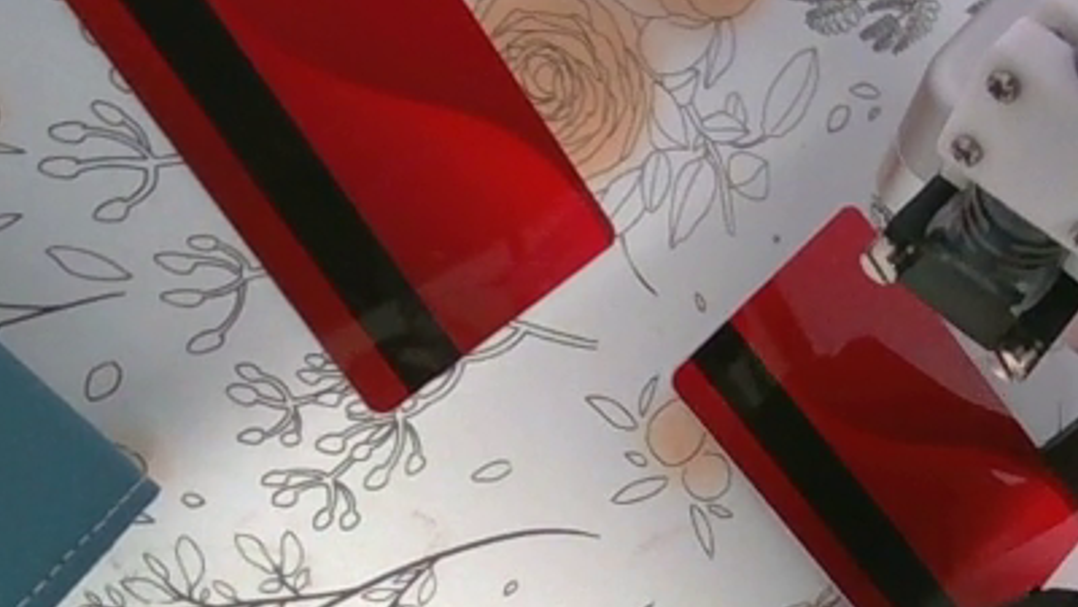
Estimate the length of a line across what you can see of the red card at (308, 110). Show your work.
Physical size ≈ 5.3 cm
Edges: (204, 184), (462, 3)
Apparent size = √((462 - 204)² + (184 - 3)²) = 315 px
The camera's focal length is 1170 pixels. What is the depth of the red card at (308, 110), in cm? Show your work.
Depth = focal length × physical size / apparent size = 1170 × 5.3 / 315 = 19.7 cm
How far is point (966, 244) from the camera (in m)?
0.139
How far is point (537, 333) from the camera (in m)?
0.200
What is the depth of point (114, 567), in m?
0.173
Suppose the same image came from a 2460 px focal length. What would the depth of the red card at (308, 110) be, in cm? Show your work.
Depth = focal length × physical size / apparent size = 2460 × 5.3 / 315 = 41.4 cm
